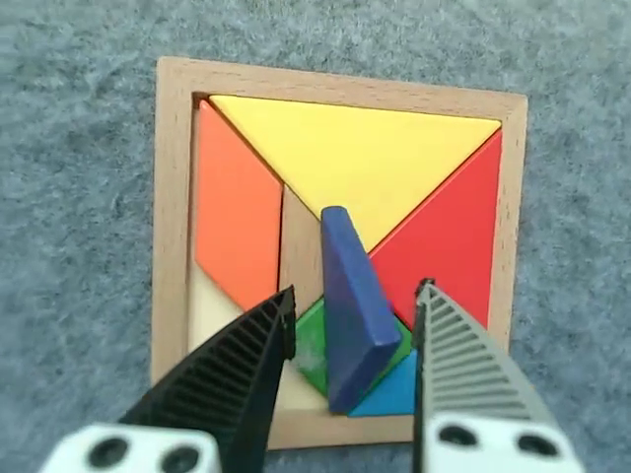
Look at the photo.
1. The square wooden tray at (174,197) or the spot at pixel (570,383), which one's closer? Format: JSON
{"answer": "square wooden tray at (174,197)"}
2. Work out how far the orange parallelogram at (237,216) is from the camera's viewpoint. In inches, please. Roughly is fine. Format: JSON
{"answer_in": 5}
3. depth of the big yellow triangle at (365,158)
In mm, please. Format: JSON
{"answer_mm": 141}
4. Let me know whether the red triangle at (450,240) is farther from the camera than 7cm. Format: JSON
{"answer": true}
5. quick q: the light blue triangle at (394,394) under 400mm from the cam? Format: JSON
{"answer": true}
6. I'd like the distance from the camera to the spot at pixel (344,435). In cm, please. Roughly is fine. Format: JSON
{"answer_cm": 15}
